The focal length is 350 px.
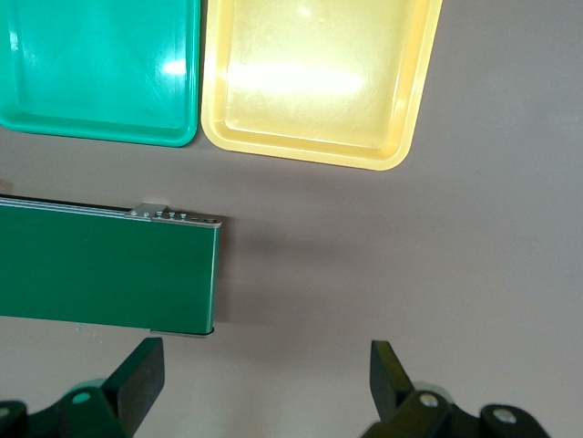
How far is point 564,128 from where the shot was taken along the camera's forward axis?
1.545ft

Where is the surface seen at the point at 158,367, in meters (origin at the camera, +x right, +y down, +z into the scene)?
(-0.056, 0.061, 0.145)

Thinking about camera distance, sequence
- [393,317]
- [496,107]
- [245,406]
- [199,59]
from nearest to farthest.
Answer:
[199,59] < [496,107] < [393,317] < [245,406]

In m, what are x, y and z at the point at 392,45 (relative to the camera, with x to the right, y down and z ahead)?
(0.123, -0.219, 0.438)

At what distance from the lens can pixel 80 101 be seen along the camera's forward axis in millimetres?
448

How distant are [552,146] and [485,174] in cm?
9.5

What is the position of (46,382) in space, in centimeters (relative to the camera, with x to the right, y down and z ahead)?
(-40.0, 26.3, 56.6)

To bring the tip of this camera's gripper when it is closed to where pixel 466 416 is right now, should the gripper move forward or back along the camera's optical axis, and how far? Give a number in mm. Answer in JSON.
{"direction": "back", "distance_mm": 59}

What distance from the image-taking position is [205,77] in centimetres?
42.2

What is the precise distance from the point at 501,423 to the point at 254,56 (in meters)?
0.44

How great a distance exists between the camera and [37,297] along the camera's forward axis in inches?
17.59

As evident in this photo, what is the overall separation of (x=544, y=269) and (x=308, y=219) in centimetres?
36.8

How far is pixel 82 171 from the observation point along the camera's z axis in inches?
18.65

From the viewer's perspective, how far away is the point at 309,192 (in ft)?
1.60

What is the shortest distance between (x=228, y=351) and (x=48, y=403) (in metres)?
0.32

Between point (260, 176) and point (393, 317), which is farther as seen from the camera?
point (393, 317)

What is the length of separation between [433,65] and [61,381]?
729 millimetres

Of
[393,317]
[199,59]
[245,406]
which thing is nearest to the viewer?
[199,59]

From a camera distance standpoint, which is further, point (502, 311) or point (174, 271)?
point (502, 311)

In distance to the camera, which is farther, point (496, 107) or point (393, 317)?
point (393, 317)

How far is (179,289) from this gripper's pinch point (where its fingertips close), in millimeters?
320

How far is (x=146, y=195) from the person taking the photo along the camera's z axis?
1.593 ft

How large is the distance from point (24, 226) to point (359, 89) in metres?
0.45

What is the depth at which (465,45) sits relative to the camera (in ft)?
1.44

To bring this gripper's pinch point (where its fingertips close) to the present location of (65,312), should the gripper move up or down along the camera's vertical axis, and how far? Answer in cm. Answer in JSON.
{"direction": "down", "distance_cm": 6.0}

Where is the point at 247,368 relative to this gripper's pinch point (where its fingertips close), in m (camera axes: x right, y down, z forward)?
(-0.064, 0.178, 0.402)

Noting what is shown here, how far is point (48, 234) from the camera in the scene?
42.4 cm
